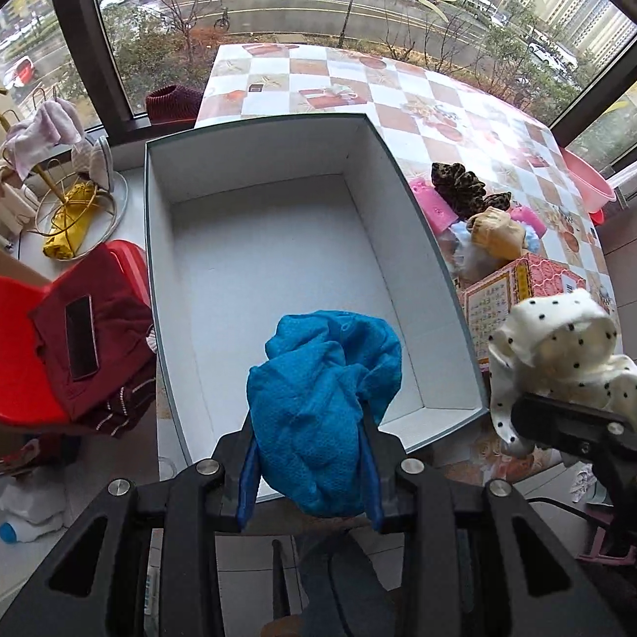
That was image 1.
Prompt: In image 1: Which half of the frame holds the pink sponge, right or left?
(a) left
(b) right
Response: b

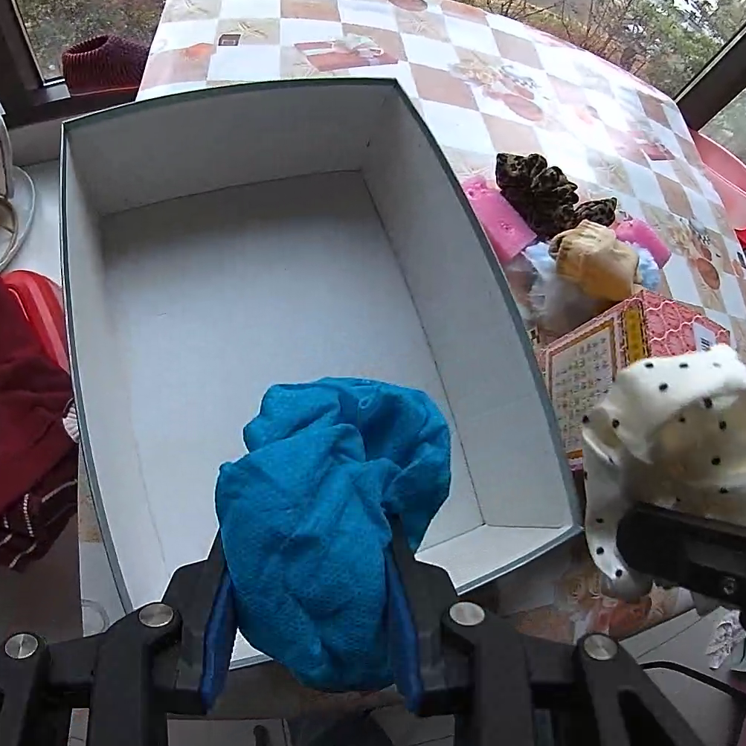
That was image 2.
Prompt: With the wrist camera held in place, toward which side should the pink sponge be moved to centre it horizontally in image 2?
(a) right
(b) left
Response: b

